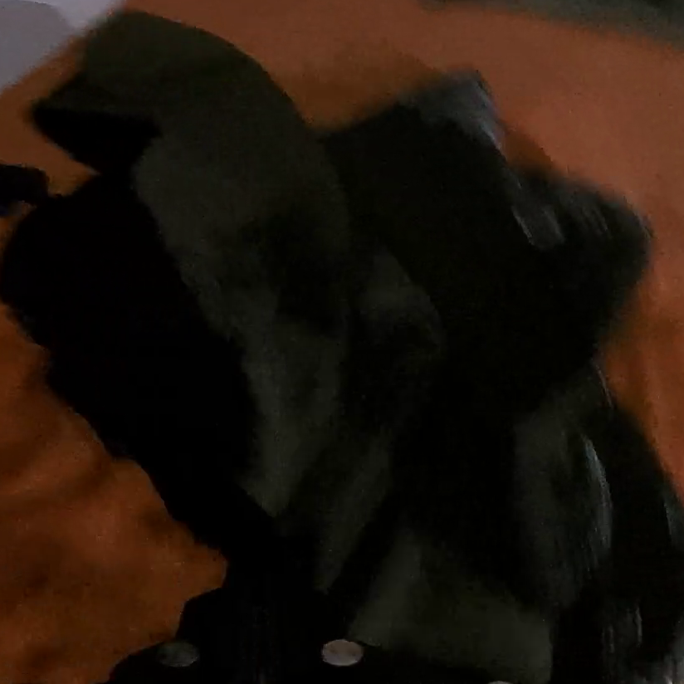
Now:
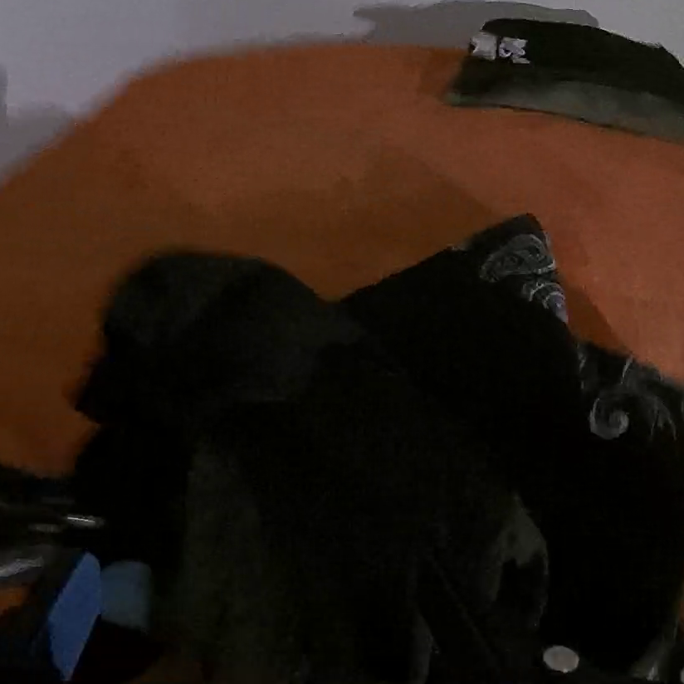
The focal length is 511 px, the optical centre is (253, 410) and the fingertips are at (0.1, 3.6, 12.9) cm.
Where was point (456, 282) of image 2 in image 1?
[398, 122]
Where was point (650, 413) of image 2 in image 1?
[581, 215]
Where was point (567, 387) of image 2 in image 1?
[490, 196]
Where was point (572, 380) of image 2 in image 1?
[504, 192]
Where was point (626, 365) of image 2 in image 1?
[561, 185]
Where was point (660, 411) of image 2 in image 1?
[591, 212]
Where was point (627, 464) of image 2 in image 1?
[556, 261]
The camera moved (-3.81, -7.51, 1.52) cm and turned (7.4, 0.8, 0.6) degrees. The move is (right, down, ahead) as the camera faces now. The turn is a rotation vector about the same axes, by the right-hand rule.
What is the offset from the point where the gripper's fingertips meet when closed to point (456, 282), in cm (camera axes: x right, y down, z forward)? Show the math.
Match in image 1: (398, 122)
Lens distortion: too large to triangulate
Depth by eye: about 31.5 cm
Right of the camera: about 13.6 cm
Down from the camera: about -8.6 cm
Offset = (right, down, depth) - fingertips = (13.6, -8.6, 31.5) - (0.1, 3.6, 12.9) = (13.5, -12.2, 18.6) cm
Between the fingers? no
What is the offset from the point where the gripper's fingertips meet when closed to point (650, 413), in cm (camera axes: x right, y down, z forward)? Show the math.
Match in image 1: (581, 215)
Lens distortion: too large to triangulate
Depth by eye: about 22.2 cm
Right of the camera: about 22.3 cm
Down from the camera: about 0.2 cm
Offset = (right, down, depth) - fingertips = (22.3, 0.2, 22.2) - (0.1, 3.6, 12.9) = (22.2, -3.4, 9.3) cm
Between the fingers? no
